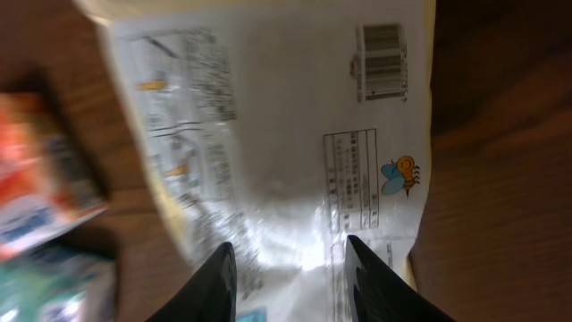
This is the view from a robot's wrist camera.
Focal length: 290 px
In this picture, how far from the camera is point x=313, y=237?
a) 12.1 centimeters
b) 5.2 centimeters
c) 7.9 centimeters
a
What distance separates point x=464, y=114 from the camera?
a) 20.3 centimeters
b) 13.4 centimeters
b
What is the depth value of point x=72, y=168?
a) 31.1 centimeters
b) 15.6 centimeters
c) 7.8 centimeters
d) 62.3 centimeters
b
Could you estimate how much farther point x=562, y=221 is from the camera than point x=287, y=144?
2.6 centimeters
What is the distance between the camera and point x=111, y=46?
a) 16.4 centimeters
b) 5.8 centimeters
c) 27.6 centimeters
d) 9.7 centimeters
d
